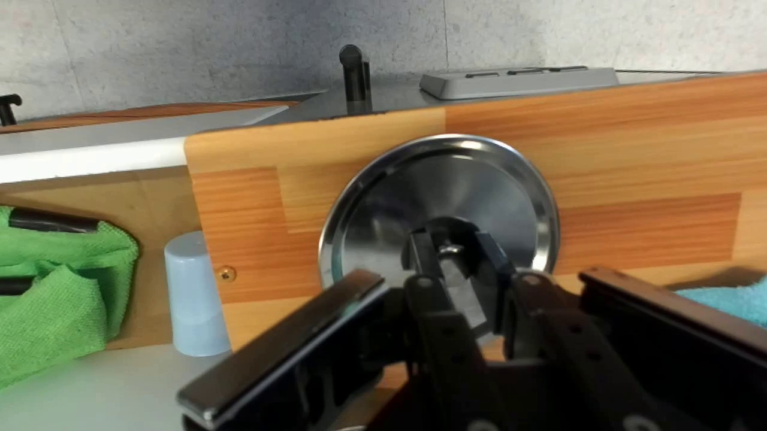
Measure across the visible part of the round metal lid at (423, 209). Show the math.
Actual size: about 9.0 cm
Edge pixels: (326, 219), (553, 197)
Size in pixels = sqrt((553 - 326)^2 + (219 - 197)^2) = 228 px
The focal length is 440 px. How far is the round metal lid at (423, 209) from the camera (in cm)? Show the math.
Distance from the camera = focal length * actual size / size in pixels = 440 * 9.0 / 228 = 17.4 cm
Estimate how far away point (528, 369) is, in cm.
9.4
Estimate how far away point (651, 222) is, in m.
0.181
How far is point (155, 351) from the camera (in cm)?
30.9
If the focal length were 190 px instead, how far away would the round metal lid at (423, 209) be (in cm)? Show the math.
Distance from the camera = focal length * actual size / size in pixels = 190 * 9.0 / 228 = 7.5 cm
